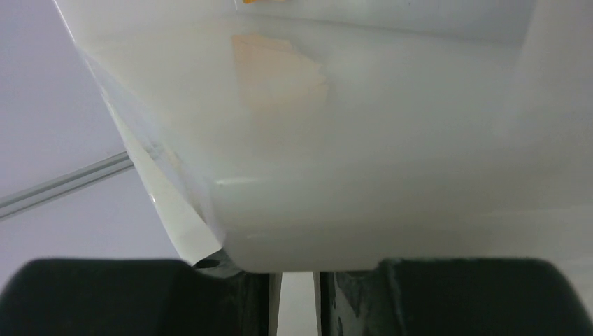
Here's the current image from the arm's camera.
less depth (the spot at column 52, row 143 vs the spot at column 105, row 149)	spot at column 52, row 143
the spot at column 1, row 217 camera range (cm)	57.1
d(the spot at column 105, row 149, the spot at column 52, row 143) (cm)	10.0
